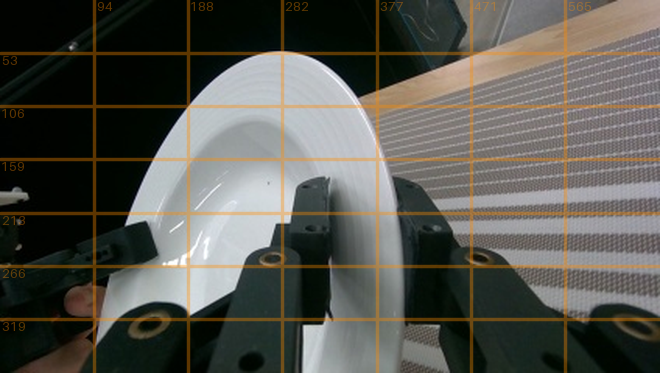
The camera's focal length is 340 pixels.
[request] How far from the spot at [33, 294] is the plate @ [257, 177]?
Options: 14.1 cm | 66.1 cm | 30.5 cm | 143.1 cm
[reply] 14.1 cm
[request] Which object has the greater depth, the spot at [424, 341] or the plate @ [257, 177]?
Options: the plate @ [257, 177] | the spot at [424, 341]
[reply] the spot at [424, 341]
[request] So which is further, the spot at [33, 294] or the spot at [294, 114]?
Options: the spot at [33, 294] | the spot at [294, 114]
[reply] the spot at [33, 294]
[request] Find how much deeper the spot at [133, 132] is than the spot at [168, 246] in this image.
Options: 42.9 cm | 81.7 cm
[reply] 81.7 cm
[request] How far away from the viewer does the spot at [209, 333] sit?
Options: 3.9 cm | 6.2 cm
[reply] 6.2 cm
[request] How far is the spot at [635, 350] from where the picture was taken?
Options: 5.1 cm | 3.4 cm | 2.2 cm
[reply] 5.1 cm
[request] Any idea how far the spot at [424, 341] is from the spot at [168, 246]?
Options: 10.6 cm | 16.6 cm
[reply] 16.6 cm
